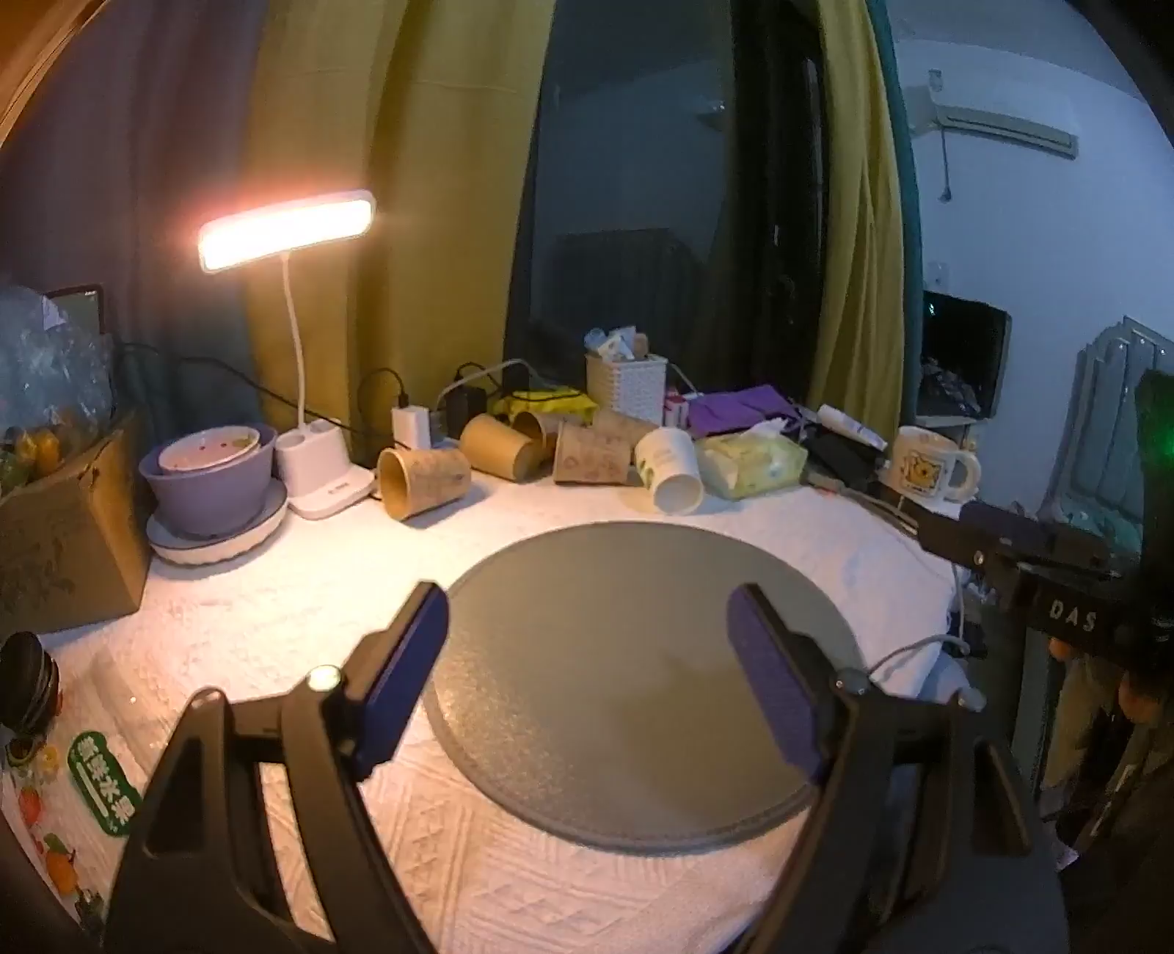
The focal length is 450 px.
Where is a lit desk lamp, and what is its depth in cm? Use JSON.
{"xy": [290, 228], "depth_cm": 26.3}
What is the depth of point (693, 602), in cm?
33.2
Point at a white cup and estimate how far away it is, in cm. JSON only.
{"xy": [672, 470], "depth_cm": 44.6}
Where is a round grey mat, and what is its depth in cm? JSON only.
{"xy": [632, 705], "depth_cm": 24.2}
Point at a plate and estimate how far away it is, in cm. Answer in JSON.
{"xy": [218, 548], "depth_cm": 30.5}
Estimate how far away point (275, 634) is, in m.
0.260
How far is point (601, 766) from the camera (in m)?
0.202
